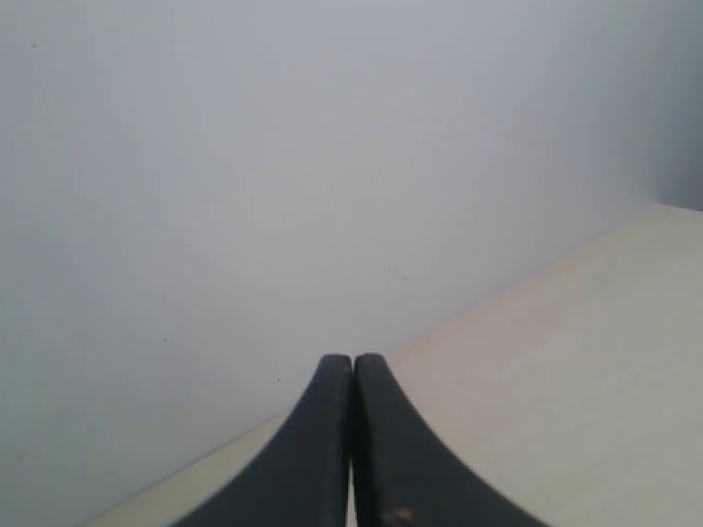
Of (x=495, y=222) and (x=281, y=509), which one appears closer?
(x=281, y=509)

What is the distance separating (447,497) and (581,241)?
0.663 m

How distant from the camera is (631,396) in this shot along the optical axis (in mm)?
442

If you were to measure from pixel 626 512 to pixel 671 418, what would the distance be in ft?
0.284

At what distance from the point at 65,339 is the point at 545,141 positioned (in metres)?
0.561

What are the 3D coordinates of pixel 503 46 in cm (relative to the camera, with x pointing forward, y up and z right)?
(55.0, 22.1, 15.5)

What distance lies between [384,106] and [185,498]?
1.599 ft

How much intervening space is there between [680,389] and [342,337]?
0.353m

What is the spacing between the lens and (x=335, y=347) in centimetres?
66.5

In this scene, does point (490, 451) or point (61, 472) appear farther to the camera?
point (61, 472)

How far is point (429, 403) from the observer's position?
1.827 ft

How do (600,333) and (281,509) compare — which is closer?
(281,509)

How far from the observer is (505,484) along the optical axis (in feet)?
1.405

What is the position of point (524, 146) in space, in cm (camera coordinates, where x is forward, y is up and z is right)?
(60.4, 13.1, 19.2)

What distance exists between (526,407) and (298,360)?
27.8 centimetres

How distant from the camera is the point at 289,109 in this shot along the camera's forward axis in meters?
0.529

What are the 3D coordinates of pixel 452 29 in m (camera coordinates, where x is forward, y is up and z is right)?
(0.530, 0.231, 0.099)

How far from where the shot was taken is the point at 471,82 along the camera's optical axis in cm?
55.9

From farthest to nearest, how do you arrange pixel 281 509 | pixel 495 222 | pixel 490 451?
1. pixel 495 222
2. pixel 490 451
3. pixel 281 509

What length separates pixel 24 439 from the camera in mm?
619

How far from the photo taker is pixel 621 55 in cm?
58.5

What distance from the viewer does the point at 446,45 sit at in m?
0.536

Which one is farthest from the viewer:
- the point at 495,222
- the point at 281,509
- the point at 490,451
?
the point at 495,222
